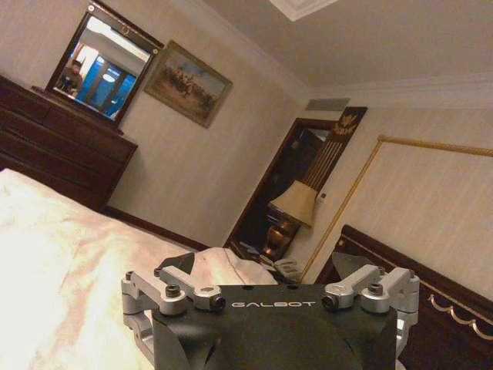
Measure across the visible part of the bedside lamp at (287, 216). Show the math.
Real size ≈ 59.7 cm
Edge pixels: (266, 239), (313, 189)
Size in the image = √((313 - 266)² + (239 - 189)²) = 69 px
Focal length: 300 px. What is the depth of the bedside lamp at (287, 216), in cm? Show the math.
Depth = focal length · real size / size in the image = 300 · 59.7 / 69 = 259.6 cm
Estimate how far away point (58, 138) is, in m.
2.53
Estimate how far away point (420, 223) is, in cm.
190.1
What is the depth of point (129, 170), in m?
3.25
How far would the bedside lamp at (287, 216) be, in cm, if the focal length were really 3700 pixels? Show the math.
Depth = focal length · real size / size in the image = 3700 · 59.7 / 69 = 3201.3 cm
